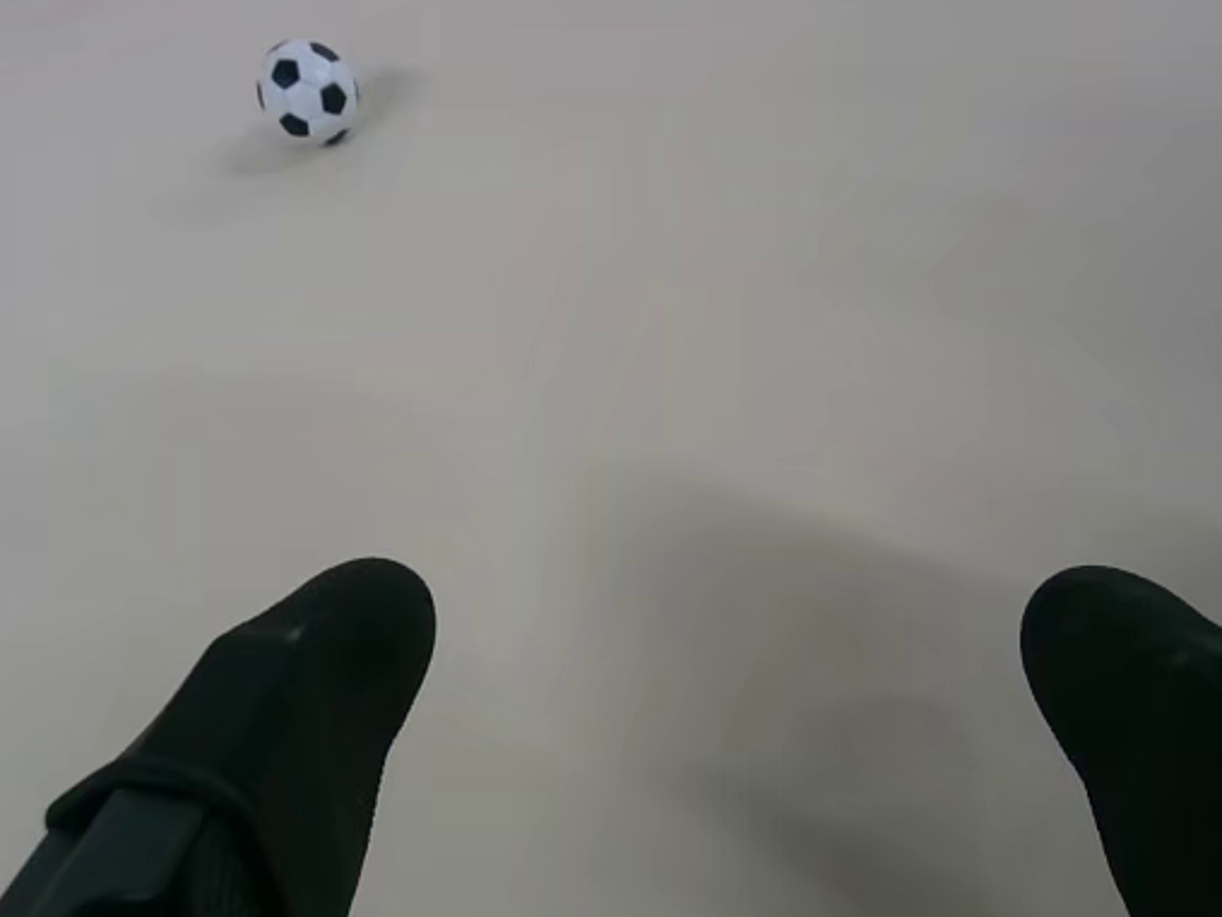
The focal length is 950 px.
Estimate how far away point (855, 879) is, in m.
0.100
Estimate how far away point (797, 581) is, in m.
0.131
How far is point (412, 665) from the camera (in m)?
0.096
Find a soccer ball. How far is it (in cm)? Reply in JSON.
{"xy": [309, 90], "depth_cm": 22.8}
